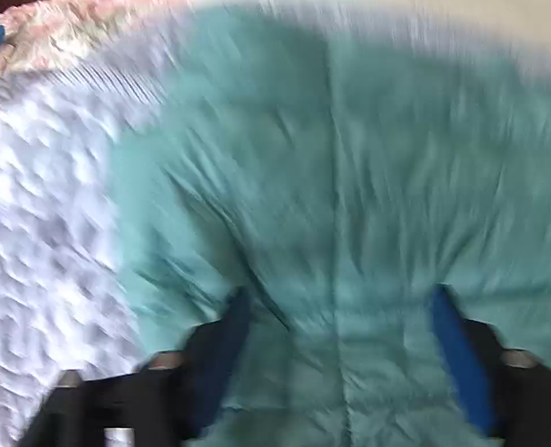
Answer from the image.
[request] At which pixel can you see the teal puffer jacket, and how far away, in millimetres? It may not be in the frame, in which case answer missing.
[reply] (398,183), 220 mm
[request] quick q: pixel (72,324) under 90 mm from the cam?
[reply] no
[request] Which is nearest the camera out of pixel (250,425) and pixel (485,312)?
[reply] pixel (250,425)
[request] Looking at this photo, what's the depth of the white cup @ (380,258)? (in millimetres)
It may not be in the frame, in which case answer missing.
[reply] missing
